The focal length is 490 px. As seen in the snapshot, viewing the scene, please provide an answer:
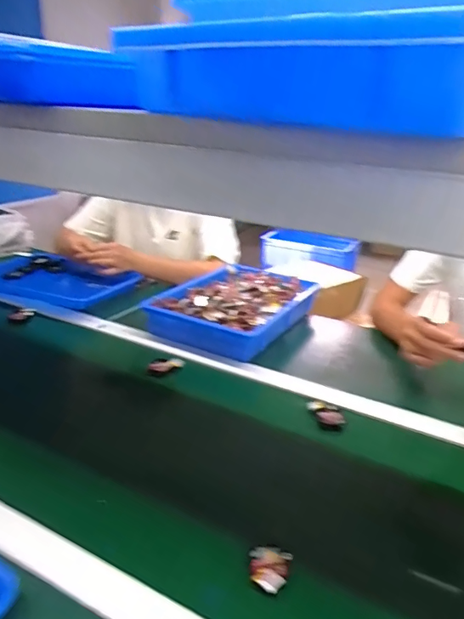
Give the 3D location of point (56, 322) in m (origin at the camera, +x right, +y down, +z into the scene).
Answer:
(-0.364, 0.027, 1.012)

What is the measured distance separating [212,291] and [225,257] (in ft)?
0.99

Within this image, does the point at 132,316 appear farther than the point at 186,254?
No

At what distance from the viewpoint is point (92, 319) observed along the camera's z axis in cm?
95.5

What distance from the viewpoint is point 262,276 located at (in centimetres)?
106.4

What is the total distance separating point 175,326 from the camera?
86.7cm

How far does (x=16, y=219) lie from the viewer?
134.4 cm

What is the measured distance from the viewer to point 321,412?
710 mm

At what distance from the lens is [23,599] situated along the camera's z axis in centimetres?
41.7

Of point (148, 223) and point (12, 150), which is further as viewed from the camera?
point (148, 223)

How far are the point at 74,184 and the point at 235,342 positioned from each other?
1.692ft

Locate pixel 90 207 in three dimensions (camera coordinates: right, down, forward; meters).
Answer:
(-0.400, -0.287, 1.377)

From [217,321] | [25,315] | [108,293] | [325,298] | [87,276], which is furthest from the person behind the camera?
[325,298]

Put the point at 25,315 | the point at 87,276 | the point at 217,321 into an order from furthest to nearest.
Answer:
the point at 87,276, the point at 25,315, the point at 217,321

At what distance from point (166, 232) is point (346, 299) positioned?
1.52 m

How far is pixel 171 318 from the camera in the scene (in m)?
0.86

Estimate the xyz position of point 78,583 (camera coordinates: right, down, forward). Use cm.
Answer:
(-19.2, 34.3, 60.9)

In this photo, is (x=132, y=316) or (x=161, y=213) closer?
(x=132, y=316)

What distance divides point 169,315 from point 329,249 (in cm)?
218.3

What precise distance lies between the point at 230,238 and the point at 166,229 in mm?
172

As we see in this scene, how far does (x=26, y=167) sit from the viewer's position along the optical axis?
0.97 meters

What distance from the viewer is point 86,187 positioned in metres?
1.09

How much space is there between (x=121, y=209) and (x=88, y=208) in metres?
0.16
